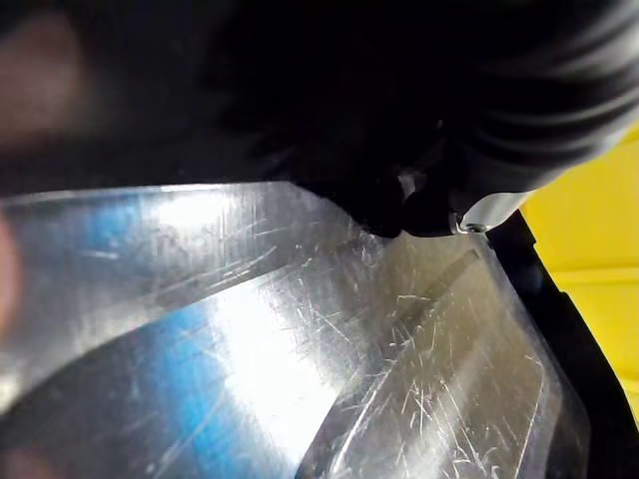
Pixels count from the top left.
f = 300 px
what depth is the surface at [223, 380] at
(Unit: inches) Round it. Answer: Its depth is about 3 inches.
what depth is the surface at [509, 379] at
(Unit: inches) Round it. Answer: Its depth is about 6 inches.
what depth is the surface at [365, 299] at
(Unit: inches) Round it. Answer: Its depth is about 4 inches.
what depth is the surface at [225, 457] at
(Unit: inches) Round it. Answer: Its depth is about 3 inches.
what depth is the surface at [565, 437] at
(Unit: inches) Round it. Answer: Its depth is about 6 inches.
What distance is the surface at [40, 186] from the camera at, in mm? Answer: Roughly 63 millimetres from the viewpoint.
